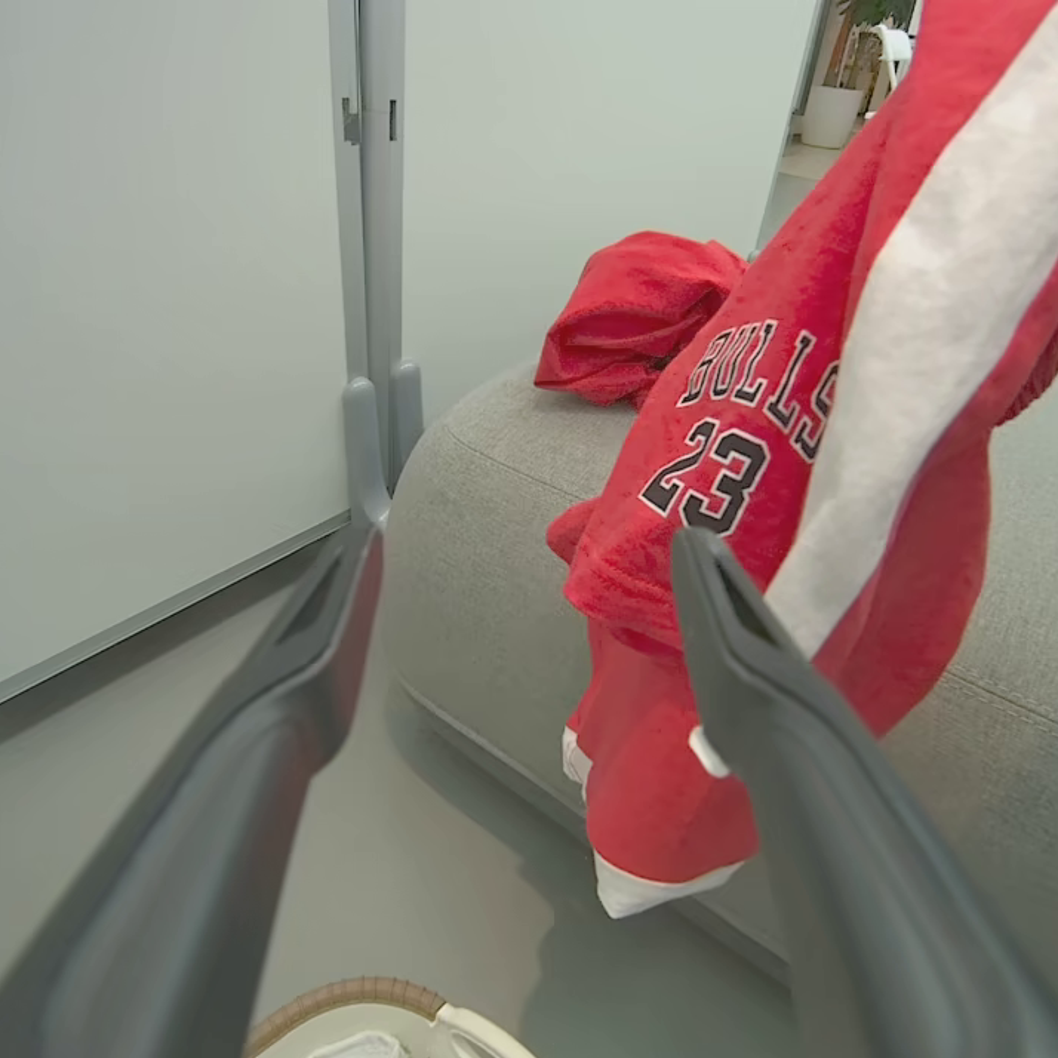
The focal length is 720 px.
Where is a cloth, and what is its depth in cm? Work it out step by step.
Pixel: (661, 279)
Edge pixels: (580, 394), (684, 239)
Span in pixels = sqrt((684 - 580)^2 + (394 - 239)^2) = 187 px
Actual span ≈ 11.2 cm
Depth = focal length * actual span / span in pixels = 720 * 11.2 / 187 = 43.1 cm
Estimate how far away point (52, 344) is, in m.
0.524
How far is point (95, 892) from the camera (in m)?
0.056
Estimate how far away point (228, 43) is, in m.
0.537
